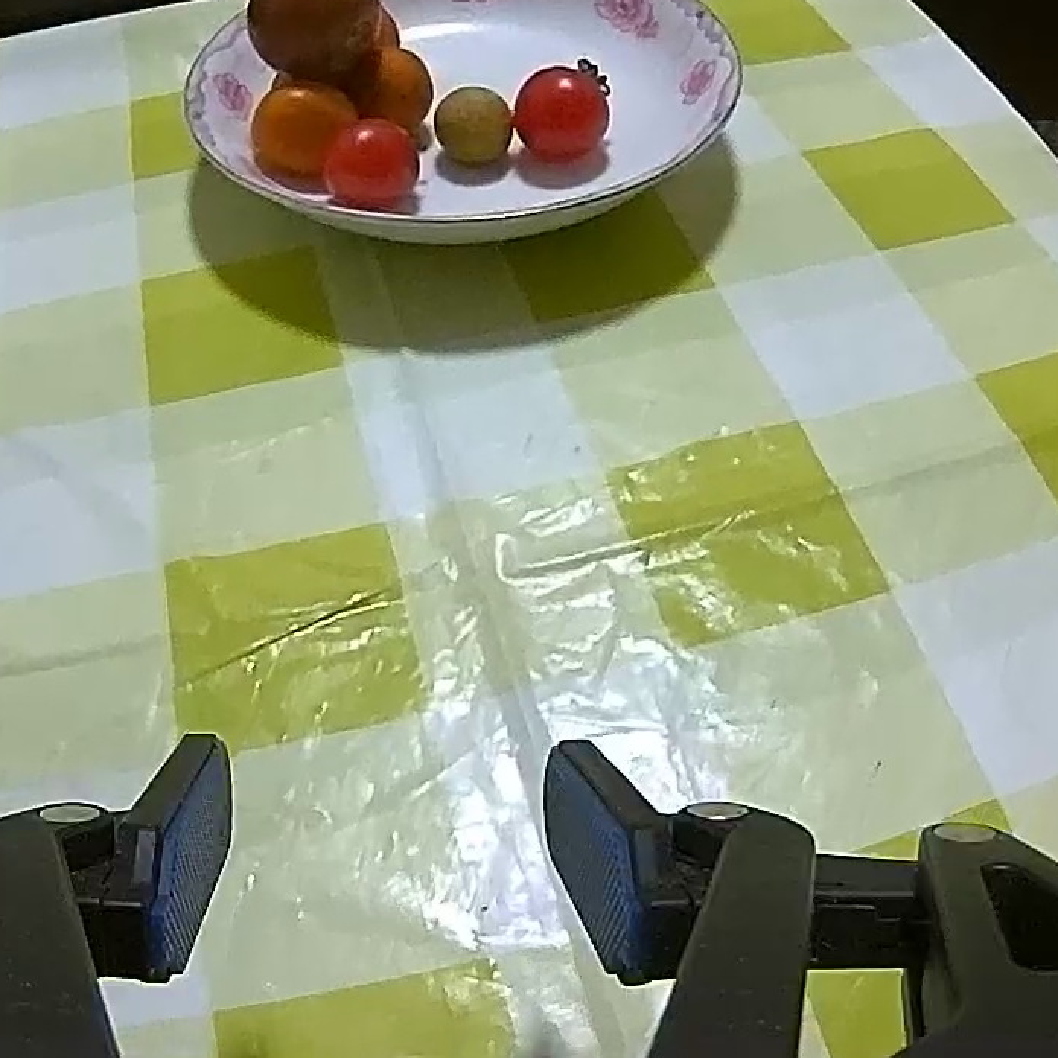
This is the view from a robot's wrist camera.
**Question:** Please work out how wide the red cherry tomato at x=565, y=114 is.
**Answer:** 2.9 cm

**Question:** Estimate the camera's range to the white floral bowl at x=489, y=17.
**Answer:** 39.9 cm

